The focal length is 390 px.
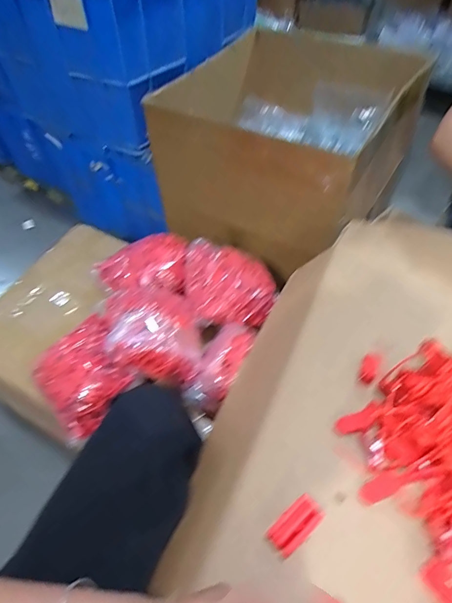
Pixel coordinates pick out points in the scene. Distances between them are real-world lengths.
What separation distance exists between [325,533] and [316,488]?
4.7 centimetres

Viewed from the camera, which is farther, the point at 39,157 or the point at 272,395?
the point at 39,157

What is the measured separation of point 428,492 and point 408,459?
0.131ft

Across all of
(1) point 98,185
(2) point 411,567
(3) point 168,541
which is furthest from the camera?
(1) point 98,185

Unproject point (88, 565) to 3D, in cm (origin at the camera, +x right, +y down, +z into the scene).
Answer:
(-16.5, 31.5, 46.8)

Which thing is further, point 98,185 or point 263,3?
point 263,3

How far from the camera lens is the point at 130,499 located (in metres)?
0.504

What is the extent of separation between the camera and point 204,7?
0.966 meters

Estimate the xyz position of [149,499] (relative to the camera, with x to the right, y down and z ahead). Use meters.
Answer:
(-0.100, 0.257, 0.510)

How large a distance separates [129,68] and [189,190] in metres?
0.345

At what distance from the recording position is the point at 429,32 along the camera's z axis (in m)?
1.814

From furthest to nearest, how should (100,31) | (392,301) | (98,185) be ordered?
1. (98,185)
2. (100,31)
3. (392,301)

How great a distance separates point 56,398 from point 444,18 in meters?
2.200

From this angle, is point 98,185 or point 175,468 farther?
point 98,185

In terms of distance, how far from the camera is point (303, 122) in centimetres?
132.0

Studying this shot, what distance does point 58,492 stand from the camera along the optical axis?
48.9 cm

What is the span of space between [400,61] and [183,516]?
1198 mm

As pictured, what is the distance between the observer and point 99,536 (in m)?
0.481

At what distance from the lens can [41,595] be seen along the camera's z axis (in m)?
0.334

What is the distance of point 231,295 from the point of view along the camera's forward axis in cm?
79.0

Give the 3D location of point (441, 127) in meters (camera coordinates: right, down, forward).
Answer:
(0.427, -0.344, 0.774)

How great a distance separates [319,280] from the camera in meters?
0.681

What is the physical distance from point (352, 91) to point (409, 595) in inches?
46.81
